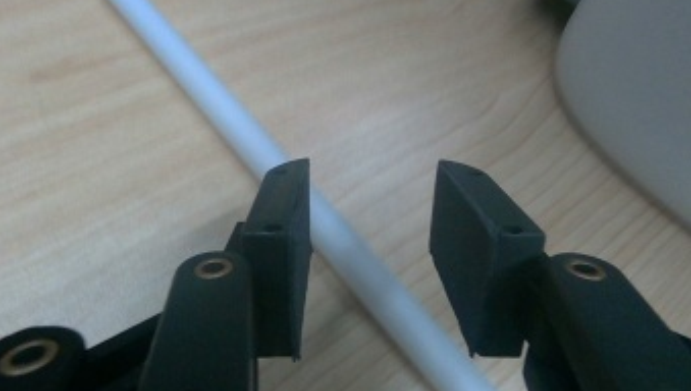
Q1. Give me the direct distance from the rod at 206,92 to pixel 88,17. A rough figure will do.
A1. 3 in

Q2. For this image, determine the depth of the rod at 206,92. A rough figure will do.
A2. 6 in

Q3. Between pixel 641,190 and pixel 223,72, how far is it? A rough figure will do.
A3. 6 in

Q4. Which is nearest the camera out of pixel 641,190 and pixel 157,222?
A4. pixel 157,222

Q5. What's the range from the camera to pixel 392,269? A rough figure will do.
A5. 6 in

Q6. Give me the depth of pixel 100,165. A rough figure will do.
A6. 6 in

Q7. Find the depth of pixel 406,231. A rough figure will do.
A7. 6 in

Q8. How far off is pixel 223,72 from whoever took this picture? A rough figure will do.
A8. 7 in

